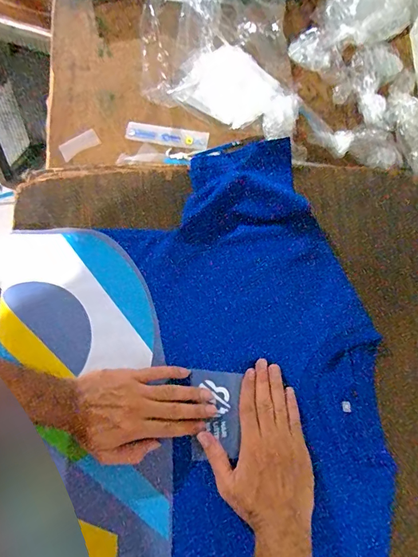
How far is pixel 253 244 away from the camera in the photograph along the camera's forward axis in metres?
0.528

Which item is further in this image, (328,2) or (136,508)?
(328,2)

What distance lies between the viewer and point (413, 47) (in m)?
0.630

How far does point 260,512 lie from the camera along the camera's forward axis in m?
0.400

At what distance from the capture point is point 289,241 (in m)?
0.526

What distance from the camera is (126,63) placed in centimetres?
61.9

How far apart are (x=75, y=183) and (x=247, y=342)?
33.1 centimetres

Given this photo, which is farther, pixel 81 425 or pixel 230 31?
pixel 230 31

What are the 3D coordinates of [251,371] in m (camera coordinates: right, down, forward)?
(0.053, 0.117, 0.481)

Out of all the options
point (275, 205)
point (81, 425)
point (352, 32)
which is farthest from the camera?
point (352, 32)

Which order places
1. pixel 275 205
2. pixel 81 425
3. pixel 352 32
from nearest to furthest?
pixel 81 425
pixel 275 205
pixel 352 32

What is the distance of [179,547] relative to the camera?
44.3cm

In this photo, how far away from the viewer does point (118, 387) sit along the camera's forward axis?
1.469ft

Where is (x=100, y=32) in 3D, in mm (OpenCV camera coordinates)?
(-177, -401, 626)

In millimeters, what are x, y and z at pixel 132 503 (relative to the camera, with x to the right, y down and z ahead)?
(-90, 264, 450)

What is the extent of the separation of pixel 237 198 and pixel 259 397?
0.263 meters

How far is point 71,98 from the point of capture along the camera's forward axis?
24.68 inches

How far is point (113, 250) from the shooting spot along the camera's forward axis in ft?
1.740

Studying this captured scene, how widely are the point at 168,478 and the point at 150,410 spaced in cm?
8.9

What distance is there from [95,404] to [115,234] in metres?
0.226

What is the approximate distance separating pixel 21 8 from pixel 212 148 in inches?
31.78

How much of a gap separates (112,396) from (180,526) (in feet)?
0.570

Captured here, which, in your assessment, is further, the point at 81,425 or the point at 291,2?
the point at 291,2
